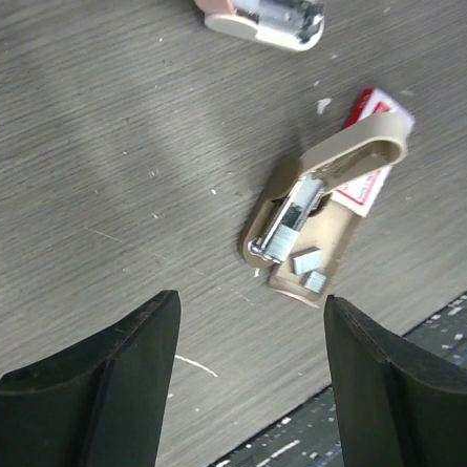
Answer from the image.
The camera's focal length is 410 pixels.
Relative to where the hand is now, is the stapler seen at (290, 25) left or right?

Right, no doubt.

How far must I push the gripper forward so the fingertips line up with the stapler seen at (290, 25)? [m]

Roughly 0.14 meters.

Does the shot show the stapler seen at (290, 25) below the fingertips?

No.

